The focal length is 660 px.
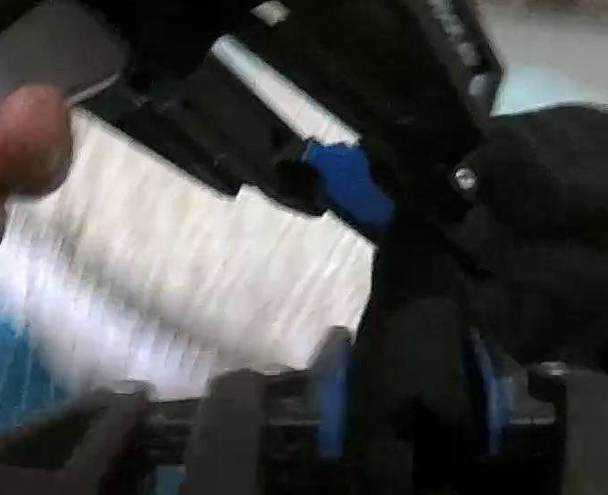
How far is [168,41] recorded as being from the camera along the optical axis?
0.12 metres

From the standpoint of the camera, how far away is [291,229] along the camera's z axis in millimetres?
367

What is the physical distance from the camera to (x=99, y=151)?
43.8cm

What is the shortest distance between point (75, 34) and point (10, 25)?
12 mm

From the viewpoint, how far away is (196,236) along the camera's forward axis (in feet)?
1.19

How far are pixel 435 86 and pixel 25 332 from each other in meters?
0.25

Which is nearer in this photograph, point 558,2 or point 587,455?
point 587,455

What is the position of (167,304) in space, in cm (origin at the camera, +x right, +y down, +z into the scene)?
(-6.6, 2.8, 31.8)

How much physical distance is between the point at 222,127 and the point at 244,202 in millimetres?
235

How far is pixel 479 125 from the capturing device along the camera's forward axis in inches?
4.59

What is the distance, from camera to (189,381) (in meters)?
0.28

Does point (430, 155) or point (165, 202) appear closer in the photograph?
point (430, 155)

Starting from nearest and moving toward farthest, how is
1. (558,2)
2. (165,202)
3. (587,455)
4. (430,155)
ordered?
(587,455)
(430,155)
(165,202)
(558,2)

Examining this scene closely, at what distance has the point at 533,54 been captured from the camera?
0.58m

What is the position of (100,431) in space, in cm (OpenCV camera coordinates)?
(-2.6, 2.3, 8.0)

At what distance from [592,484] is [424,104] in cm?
7.4

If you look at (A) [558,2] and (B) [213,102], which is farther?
(A) [558,2]

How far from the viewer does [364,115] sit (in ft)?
0.41

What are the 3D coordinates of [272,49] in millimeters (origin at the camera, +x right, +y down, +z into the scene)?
(-6, -35, 116)

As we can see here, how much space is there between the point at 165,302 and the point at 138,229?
0.06 meters

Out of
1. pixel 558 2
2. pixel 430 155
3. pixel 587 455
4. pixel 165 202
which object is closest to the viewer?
pixel 587 455

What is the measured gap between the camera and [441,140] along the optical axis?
0.12 meters

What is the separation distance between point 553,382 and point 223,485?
0.05 meters
